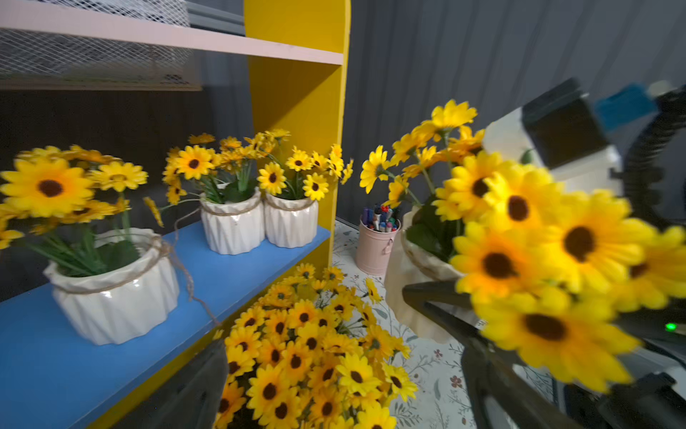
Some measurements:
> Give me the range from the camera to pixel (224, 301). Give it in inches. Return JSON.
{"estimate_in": 11.8}
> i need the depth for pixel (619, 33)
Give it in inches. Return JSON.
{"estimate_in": 14.9}
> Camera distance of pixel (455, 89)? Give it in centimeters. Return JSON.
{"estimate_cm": 52.6}
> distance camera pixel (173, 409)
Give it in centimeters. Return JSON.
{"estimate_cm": 6.6}
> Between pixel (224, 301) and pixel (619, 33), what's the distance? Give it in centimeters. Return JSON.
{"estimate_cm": 69.7}
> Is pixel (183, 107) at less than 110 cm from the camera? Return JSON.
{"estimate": true}
